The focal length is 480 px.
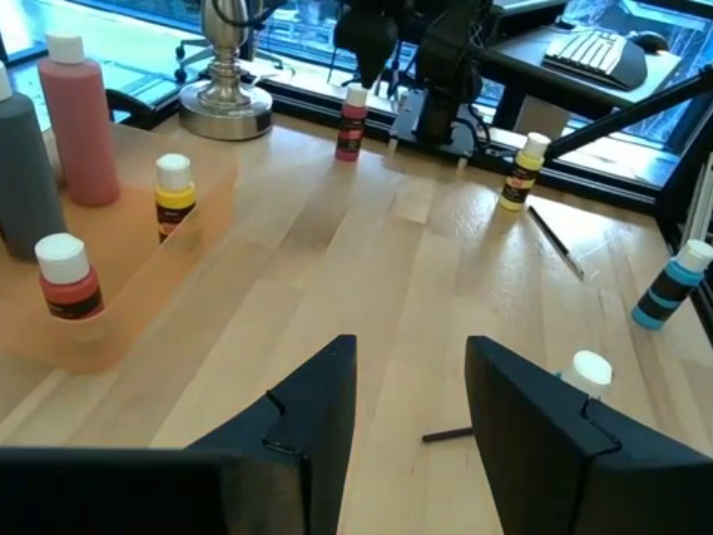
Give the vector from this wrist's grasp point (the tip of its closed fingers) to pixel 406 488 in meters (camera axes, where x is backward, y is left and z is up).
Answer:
(-0.218, -0.022, -0.131)

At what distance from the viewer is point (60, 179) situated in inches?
20.00

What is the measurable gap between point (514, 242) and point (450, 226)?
0.081m

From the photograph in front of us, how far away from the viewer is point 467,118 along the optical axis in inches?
28.39

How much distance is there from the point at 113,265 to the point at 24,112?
0.143 m

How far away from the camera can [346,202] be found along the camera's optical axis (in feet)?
1.933

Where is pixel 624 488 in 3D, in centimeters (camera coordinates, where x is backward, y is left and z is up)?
(-5.0, -2.9, -2.4)

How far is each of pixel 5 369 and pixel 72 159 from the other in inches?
8.45

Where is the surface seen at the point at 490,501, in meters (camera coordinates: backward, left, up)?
(-0.329, -0.093, -0.163)

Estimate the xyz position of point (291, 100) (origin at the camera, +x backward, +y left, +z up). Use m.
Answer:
(-0.758, 0.101, 0.262)

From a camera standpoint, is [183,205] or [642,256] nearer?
[183,205]

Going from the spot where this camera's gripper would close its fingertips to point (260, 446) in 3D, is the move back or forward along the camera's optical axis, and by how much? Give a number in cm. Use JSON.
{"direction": "back", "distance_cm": 5.0}

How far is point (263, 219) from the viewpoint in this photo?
534 mm

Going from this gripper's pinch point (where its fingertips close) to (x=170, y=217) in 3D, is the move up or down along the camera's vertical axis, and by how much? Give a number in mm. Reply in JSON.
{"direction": "up", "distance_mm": 64}

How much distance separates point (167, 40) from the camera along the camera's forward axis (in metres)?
3.217

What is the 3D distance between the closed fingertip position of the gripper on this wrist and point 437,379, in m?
0.308

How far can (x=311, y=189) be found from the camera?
23.48 inches

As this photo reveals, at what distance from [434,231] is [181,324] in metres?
0.306

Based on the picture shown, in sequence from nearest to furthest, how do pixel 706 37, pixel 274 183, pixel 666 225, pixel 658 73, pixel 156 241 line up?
pixel 156 241
pixel 274 183
pixel 666 225
pixel 658 73
pixel 706 37

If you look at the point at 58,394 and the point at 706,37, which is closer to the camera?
the point at 58,394

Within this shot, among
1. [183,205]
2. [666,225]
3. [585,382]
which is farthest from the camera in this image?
[666,225]

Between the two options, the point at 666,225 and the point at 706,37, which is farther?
the point at 706,37

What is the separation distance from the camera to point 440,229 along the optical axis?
577 mm

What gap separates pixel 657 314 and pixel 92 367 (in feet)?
1.712

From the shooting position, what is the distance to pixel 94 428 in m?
0.323

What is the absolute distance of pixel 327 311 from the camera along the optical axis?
1.454ft

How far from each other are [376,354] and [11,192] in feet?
1.057
